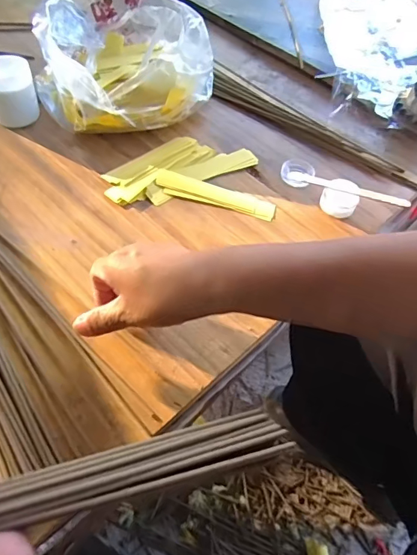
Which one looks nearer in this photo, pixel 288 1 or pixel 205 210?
pixel 205 210

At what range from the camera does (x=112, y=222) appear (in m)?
0.442

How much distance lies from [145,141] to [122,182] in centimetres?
7.8

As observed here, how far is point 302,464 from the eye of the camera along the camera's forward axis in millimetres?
751

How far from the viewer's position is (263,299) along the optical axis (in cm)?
30.2

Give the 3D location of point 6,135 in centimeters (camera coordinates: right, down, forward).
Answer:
(-24.3, -17.1, 50.2)

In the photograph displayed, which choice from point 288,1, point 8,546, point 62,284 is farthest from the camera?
point 288,1

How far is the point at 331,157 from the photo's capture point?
0.523 m

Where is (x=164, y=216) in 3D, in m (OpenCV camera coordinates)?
(-0.046, -0.065, 0.455)

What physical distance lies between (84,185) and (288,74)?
13.71 inches

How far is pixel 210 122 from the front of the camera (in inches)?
21.40

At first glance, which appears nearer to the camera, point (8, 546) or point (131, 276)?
point (8, 546)

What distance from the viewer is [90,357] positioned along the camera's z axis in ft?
1.189

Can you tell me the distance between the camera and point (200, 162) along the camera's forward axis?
1.632 ft

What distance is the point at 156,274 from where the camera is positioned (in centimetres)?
30.4

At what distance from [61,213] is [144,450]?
28.1cm

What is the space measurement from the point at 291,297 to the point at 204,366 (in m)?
0.109

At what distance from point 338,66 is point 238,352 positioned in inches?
16.35

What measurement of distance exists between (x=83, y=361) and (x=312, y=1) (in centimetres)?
70.2

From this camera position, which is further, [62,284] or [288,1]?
[288,1]

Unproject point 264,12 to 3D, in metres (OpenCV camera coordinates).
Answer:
(0.090, -0.427, 0.677)

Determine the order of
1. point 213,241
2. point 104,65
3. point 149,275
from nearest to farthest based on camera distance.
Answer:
point 149,275
point 213,241
point 104,65

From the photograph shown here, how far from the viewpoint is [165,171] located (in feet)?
1.570
